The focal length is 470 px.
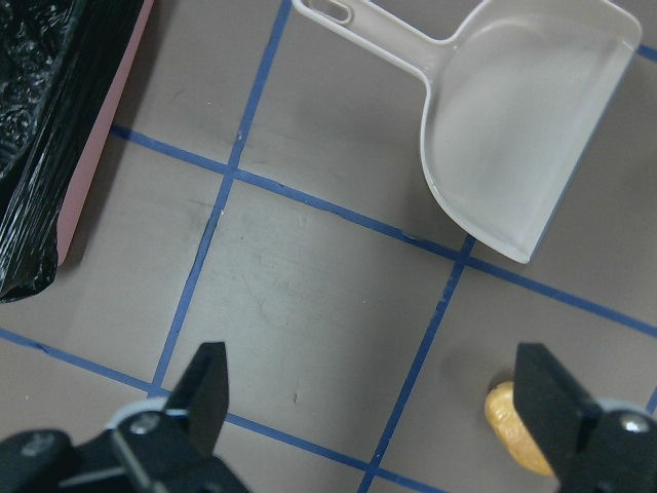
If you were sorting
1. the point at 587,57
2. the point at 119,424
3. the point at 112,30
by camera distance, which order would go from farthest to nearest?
1. the point at 587,57
2. the point at 112,30
3. the point at 119,424

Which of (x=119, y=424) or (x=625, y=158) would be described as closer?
(x=119, y=424)

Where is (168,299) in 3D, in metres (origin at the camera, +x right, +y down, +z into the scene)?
(-0.158, 0.052, 0.457)

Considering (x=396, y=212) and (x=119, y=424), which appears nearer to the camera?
(x=119, y=424)

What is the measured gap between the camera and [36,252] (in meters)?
0.410

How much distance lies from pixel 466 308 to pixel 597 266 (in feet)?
0.436

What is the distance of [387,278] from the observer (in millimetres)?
455

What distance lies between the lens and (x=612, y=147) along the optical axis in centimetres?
45.2

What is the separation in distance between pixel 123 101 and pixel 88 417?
0.311m

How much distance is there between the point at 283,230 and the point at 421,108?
6.83 inches

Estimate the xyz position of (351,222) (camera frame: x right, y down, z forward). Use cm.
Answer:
(1.8, -2.2, 45.2)

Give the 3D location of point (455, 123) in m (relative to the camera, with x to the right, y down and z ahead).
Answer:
(0.115, -0.115, 0.448)

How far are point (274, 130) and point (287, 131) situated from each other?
13 mm

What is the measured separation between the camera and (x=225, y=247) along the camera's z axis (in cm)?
45.2

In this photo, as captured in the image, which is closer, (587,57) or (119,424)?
(119,424)

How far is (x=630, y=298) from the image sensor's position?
46.0 centimetres

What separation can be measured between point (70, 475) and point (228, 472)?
1.39 inches

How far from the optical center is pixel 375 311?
1.499 ft

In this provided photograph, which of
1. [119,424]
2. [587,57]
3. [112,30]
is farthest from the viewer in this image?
[587,57]

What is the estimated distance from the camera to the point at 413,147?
0.449 meters

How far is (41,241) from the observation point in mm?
410

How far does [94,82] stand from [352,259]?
0.273 metres

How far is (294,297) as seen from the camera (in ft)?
1.494
